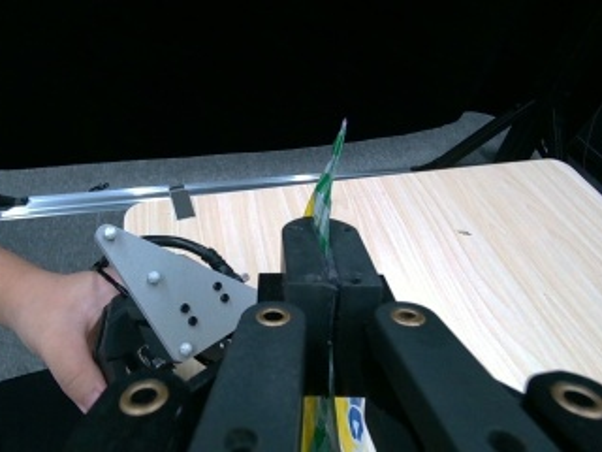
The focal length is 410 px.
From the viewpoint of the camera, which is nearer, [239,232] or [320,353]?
[320,353]

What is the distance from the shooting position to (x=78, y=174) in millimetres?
1362

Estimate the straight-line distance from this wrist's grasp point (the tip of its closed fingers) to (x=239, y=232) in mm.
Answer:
346

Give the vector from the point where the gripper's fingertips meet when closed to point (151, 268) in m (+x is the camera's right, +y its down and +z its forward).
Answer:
(-0.072, 0.013, 0.071)

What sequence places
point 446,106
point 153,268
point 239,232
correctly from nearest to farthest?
point 153,268
point 239,232
point 446,106

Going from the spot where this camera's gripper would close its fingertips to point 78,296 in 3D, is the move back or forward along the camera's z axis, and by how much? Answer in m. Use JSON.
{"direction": "forward", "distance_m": 0.123}

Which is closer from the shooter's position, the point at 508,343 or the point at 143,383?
the point at 143,383

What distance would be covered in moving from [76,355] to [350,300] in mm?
198

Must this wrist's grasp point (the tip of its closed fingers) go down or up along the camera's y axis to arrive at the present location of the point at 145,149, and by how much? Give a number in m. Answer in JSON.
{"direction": "up", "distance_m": 0.244}

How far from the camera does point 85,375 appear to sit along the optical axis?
0.702ft

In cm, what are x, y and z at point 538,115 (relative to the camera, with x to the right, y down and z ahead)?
(76.5, -35.5, 135.1)

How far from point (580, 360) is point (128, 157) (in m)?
1.22

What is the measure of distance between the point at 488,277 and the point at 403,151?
3.737 feet

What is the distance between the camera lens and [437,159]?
4.857 ft

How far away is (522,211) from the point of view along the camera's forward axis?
0.51m

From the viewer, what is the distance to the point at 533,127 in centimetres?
138.2

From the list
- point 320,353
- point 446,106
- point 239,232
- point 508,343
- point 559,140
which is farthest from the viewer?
point 446,106

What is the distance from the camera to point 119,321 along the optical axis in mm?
198

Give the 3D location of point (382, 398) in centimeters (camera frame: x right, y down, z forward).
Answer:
(1.4, 3.1, 7.3)

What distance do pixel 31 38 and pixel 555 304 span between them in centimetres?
115.3

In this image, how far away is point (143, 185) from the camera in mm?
1355

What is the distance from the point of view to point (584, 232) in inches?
19.58

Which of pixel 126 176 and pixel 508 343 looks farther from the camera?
pixel 126 176

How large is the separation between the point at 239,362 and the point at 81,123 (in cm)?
126.2

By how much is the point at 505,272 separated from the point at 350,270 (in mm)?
418

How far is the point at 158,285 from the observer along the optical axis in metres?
0.19

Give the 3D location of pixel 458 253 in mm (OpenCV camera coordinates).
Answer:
(172, 30, 458)
